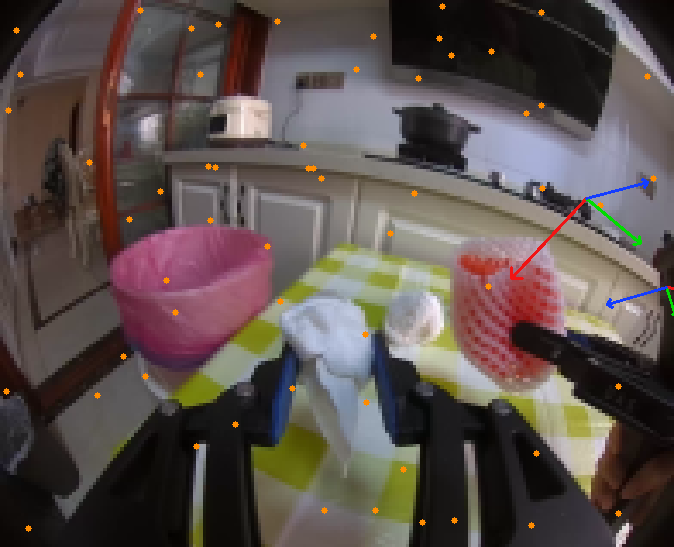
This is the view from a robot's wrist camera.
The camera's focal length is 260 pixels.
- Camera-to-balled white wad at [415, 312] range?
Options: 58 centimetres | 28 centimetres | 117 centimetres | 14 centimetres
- 28 centimetres
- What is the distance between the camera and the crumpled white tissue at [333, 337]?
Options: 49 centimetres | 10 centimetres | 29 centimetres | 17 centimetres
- 10 centimetres
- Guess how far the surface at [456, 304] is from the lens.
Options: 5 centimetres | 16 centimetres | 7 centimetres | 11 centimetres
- 16 centimetres
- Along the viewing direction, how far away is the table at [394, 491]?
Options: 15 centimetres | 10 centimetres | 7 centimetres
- 15 centimetres
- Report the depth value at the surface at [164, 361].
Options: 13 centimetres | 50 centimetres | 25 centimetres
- 25 centimetres
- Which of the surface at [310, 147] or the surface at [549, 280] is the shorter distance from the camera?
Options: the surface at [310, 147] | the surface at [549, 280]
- the surface at [549, 280]
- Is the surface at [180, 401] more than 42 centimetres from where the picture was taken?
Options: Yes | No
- No
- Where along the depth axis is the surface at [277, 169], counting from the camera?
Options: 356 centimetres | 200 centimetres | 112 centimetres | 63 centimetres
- 63 centimetres
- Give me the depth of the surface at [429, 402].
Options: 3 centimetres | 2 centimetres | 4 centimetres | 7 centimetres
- 7 centimetres
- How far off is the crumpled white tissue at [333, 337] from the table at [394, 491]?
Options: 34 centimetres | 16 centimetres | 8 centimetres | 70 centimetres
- 16 centimetres
